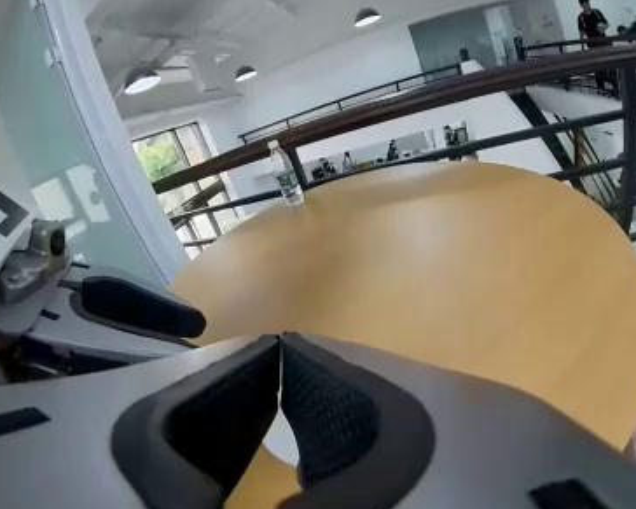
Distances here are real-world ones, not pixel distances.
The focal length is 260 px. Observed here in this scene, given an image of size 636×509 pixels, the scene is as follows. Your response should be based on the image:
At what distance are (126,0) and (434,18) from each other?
5.88 m

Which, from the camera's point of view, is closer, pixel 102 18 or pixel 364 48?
pixel 102 18

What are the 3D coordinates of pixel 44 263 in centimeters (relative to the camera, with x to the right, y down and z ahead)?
(-17.3, 1.5, 12.0)

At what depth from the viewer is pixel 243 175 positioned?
6072 mm

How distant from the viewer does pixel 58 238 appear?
0.437 feet

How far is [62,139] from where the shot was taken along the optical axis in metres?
0.82

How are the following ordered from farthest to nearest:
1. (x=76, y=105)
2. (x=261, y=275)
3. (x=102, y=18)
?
(x=102, y=18) > (x=76, y=105) > (x=261, y=275)

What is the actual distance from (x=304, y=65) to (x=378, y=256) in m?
6.20

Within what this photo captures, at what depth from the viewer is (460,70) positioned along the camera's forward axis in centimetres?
462.1

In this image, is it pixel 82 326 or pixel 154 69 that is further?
pixel 154 69

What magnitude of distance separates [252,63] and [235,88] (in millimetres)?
776

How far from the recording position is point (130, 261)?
1.16m

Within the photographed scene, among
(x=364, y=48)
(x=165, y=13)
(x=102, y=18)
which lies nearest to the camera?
(x=102, y=18)

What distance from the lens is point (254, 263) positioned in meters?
0.62

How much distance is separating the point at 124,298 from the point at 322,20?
253.68 inches

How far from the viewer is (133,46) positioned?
2913mm

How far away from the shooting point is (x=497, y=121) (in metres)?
3.36

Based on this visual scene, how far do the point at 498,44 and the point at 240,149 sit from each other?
6.76 metres

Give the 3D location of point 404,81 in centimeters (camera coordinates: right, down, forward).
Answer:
(199.3, -365.9, 489.4)

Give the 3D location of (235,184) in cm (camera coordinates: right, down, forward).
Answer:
(-207.4, -172.1, 621.5)

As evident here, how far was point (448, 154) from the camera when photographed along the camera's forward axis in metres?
0.83

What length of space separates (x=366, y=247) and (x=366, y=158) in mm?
5183

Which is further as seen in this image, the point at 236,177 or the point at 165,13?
the point at 236,177
